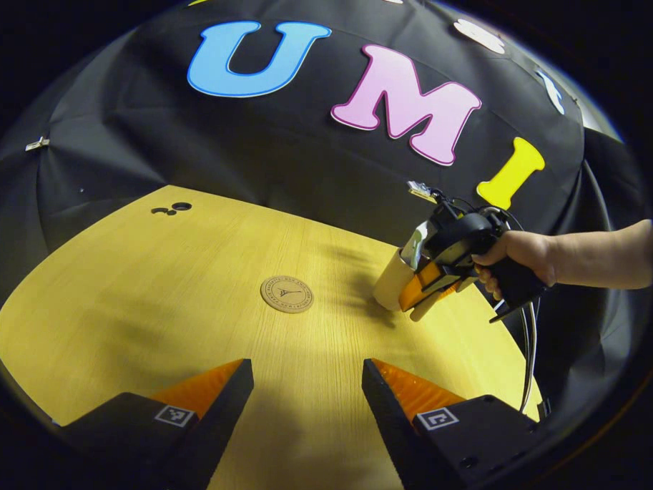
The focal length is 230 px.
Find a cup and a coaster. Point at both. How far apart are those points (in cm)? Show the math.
Cup: pixel (390, 280), depth: about 35.1 cm
Coaster: pixel (287, 294), depth: about 36.8 cm
Gap in the image plane: about 16.9 cm
Depth gap = 36.8 - 35.1 = 1.7 cm
Distance = sqrt(gap in the image plane^2 + depth gap^2) = sqrt(16.9^2 + 1.7^2) = 17.0 cm
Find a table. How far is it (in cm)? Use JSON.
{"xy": [140, 300], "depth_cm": 24.8}
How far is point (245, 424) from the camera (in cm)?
16.8
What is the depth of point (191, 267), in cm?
34.5
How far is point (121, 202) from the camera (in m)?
0.491
